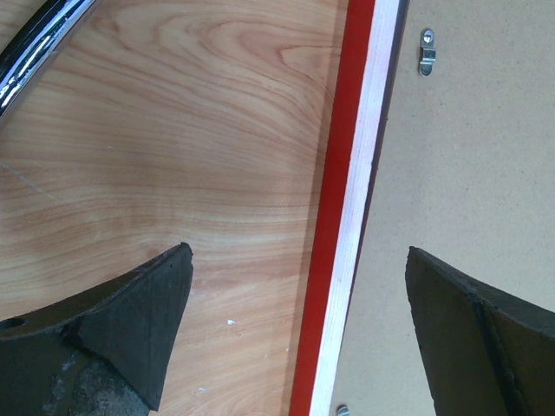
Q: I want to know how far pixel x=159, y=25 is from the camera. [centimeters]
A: Its depth is about 15 cm.
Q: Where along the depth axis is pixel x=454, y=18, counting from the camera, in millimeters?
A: Around 214 mm.
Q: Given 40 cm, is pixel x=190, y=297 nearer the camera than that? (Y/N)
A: Y
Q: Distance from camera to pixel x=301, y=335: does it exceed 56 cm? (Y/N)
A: N
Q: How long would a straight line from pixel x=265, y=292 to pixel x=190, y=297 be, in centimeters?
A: Best guess: 4 cm.
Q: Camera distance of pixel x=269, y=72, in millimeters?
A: 178 mm, roughly.
